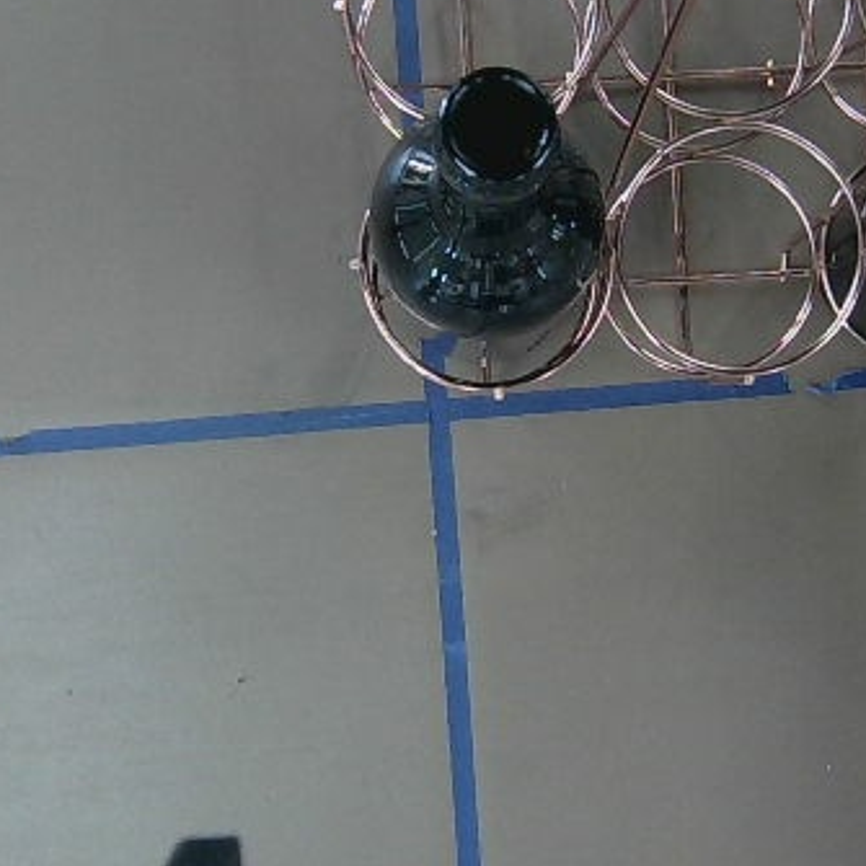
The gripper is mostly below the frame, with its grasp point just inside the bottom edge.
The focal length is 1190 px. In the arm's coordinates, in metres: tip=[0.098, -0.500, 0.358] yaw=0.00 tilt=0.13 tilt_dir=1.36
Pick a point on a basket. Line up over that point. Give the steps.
Basket: at (714, 288)
Spot straight below the gripper: (522, 579)
Gap right in the image ≈ 0.086 m
Gap up in the image ≈ 0.125 m
Image right, in the arm's axes = (cos(yaw), sin(yaw)) = (cos(0.00), sin(0.00)) = (1.000, 0.000)
Image up, in the arm's axes = (-sin(yaw), cos(yaw)) = (0.000, 1.000)
Move = gap right * image right + gap up * image up = 0.086 * (1.000, 0.000) + 0.125 * (0.000, 1.000) = (0.086, 0.125) m
New position = tip + move = (0.098, -0.500) + (0.086, 0.125) = (0.184, -0.375) m
Length of the move = sqrt(0.086^2 + 0.125^2) = 0.152 m
Lined up before the move (within 0.02 m)? 0.152 >= 0.02, so no
